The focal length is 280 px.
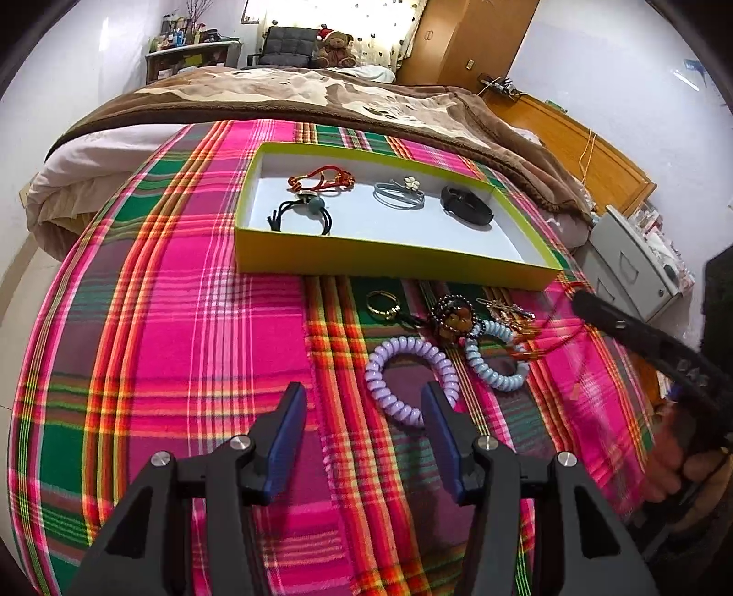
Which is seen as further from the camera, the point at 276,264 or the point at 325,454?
the point at 276,264

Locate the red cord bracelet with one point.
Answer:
(548, 342)

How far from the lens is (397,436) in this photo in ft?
0.42

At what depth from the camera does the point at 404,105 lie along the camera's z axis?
0.99 metres

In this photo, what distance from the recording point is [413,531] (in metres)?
0.10

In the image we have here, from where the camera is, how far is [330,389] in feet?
0.44

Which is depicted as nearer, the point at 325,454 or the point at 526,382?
the point at 325,454

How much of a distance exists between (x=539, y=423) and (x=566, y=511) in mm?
128

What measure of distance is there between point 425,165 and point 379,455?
11.09 inches

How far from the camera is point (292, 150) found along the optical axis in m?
0.23

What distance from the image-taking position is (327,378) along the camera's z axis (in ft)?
0.45

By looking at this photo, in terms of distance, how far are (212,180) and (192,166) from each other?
50mm

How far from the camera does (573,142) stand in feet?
3.21

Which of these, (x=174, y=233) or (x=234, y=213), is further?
(x=234, y=213)

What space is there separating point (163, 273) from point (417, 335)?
0.544 ft

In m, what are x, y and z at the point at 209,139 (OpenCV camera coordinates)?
(-0.196, -0.226, 0.269)

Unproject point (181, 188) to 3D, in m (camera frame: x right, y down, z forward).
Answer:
(-0.165, -0.116, 0.199)

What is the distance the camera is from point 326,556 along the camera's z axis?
8.5 cm

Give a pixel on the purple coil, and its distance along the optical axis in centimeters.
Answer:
[410,374], 15.1 centimeters
